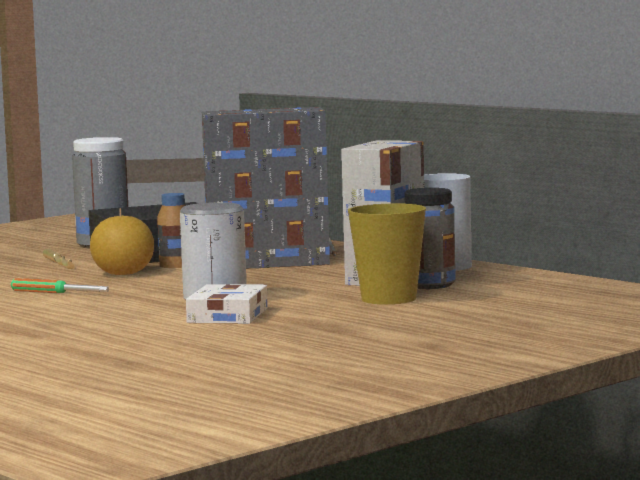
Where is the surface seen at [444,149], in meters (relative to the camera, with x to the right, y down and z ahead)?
(0.190, -0.138, 2.707)

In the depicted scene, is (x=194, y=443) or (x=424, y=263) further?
(x=424, y=263)

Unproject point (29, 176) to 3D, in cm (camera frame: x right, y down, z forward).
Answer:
(-74.9, -16.4, 457.9)

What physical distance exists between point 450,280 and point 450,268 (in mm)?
14

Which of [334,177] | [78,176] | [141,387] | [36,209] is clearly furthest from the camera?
[36,209]

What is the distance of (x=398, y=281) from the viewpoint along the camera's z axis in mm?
2003

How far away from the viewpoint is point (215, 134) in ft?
7.352

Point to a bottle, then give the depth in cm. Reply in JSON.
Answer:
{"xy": [170, 230], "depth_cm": 228.6}

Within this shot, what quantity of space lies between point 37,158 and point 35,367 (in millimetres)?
2901

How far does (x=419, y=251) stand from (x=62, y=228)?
82.8cm

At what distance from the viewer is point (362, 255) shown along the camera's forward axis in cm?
200.7

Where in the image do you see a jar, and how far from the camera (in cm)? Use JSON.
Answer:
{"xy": [435, 237], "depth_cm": 207.9}

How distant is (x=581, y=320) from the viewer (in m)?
1.890

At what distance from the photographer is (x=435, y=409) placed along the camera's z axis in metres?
1.560

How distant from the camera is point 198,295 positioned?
6.391ft

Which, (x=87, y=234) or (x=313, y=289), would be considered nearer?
(x=313, y=289)

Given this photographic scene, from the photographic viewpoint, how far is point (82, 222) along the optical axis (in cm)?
246.7

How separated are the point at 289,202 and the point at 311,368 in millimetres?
586

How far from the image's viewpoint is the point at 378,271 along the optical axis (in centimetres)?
200.0
